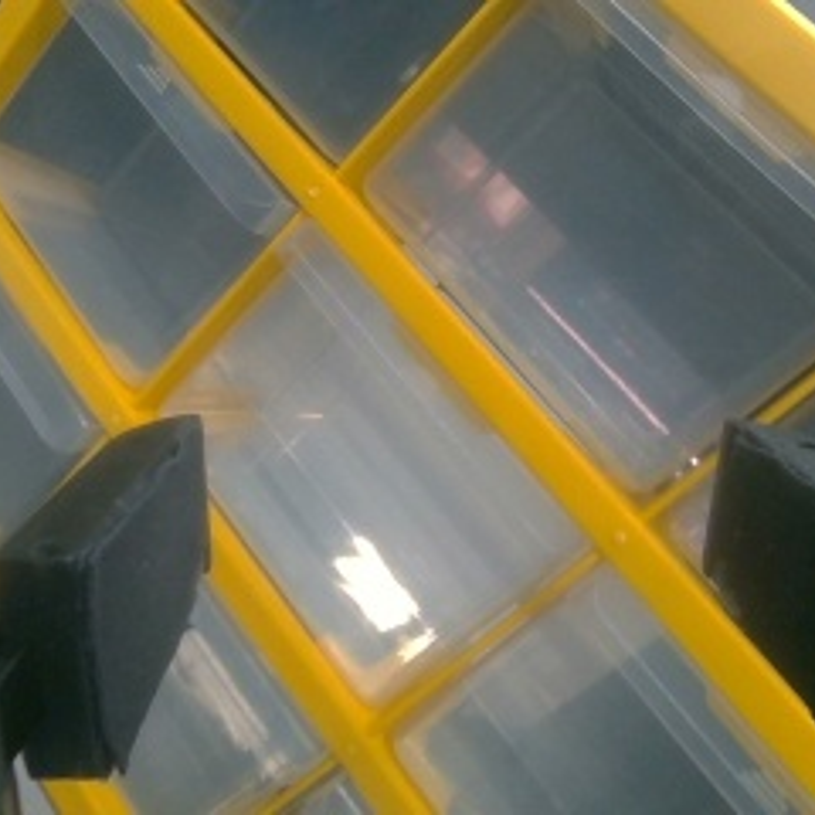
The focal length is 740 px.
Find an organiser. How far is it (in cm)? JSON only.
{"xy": [636, 229], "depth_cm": 18.0}
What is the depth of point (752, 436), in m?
0.091
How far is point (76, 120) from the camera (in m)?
0.244
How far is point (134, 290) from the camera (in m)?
0.238
